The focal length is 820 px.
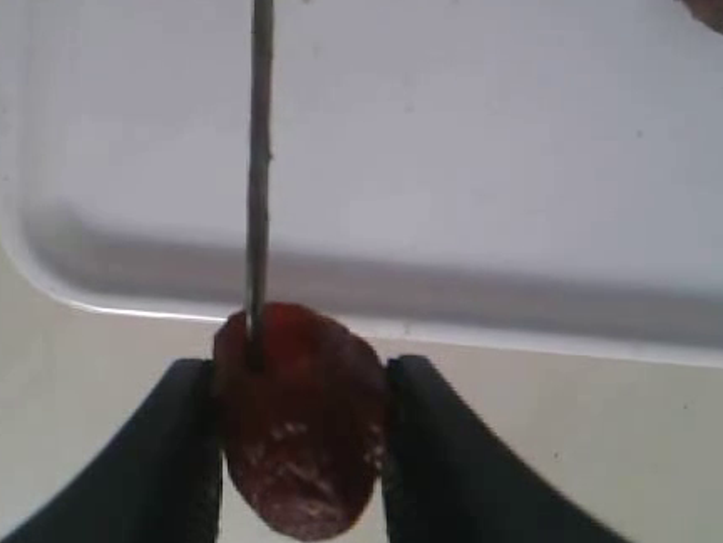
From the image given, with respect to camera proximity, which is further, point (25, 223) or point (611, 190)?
point (611, 190)

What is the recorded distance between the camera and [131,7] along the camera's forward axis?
7.92 inches

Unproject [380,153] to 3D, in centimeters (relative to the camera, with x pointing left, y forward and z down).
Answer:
(-0.5, 22.7, -3.3)

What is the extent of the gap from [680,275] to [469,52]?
0.095m

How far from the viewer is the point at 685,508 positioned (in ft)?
0.959

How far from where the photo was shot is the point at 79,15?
7.87 inches

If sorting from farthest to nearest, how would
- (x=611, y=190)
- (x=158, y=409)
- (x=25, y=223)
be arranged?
(x=611, y=190) > (x=25, y=223) > (x=158, y=409)

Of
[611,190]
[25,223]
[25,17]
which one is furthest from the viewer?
[611,190]

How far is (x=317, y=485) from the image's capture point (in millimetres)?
105

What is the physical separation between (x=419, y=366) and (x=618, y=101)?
145mm

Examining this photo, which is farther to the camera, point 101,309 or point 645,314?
point 645,314

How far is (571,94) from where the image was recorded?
0.229 meters

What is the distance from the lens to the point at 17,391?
23.9 cm

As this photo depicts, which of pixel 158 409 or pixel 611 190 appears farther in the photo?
pixel 611 190

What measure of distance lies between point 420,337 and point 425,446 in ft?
0.495

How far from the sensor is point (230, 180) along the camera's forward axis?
0.223 metres

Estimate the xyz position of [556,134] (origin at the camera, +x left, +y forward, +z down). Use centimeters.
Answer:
(-5.4, 23.3, -3.8)

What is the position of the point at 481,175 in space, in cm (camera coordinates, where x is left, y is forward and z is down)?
(-3.4, 23.4, -2.7)

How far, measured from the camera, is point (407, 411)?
102mm

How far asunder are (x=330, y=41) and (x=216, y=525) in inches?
5.28

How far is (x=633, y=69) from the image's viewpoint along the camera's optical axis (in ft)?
0.750

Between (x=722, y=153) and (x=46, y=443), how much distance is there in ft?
0.701
